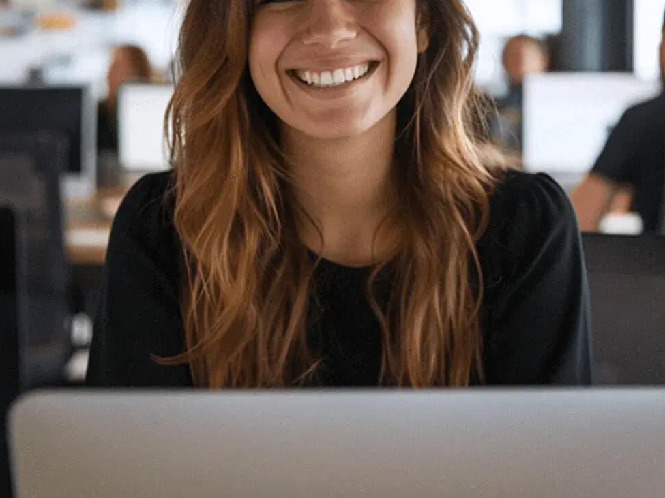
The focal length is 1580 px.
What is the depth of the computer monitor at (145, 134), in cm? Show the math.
Opposite edges: (147, 84), (142, 174)
Real size ≈ 28.6 cm
Apparent size = √((147 − 142)² + (174 − 84)²) = 90 px
Depth = focal length × real size ÷ apparent size = 1580 × 28.6 ÷ 90 = 502.1 cm
